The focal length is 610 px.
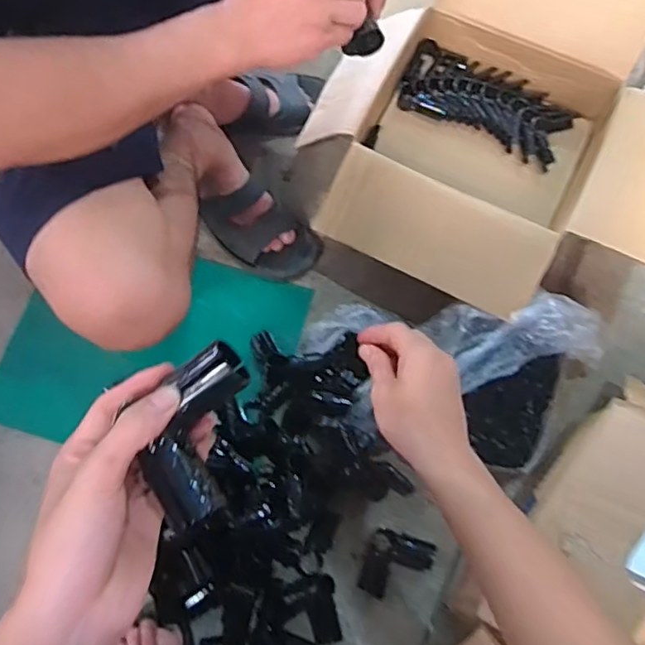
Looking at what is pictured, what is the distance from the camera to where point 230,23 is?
0.510m

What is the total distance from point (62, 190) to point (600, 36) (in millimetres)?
786

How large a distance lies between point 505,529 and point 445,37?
788 millimetres

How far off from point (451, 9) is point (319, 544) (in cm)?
80.4

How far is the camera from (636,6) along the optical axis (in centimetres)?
85.2

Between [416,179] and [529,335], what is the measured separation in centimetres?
24.9

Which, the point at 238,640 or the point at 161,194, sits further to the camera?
the point at 238,640

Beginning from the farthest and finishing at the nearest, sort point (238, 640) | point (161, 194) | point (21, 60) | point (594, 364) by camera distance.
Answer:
point (594, 364)
point (238, 640)
point (161, 194)
point (21, 60)

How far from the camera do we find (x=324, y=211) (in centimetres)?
83.8

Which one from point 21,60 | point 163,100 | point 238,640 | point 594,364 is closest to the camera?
point 21,60

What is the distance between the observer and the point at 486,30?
0.938 metres

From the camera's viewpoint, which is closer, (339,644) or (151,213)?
(151,213)

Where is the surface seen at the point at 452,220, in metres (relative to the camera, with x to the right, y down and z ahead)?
(0.168, -0.133, 0.796)

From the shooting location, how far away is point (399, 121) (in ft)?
3.148

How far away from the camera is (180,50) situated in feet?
1.611

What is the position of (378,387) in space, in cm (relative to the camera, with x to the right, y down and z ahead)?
(4.7, 5.4, 52.3)

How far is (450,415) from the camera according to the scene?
50.1 cm

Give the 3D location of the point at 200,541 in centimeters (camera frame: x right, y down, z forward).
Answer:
(-15.0, 26.8, 75.2)

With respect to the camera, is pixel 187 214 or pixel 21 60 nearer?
pixel 21 60

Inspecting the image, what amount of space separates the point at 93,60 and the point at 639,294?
814mm

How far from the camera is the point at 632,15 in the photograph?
33.69 inches

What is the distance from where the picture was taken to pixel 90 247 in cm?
50.4

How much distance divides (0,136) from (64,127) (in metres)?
0.048
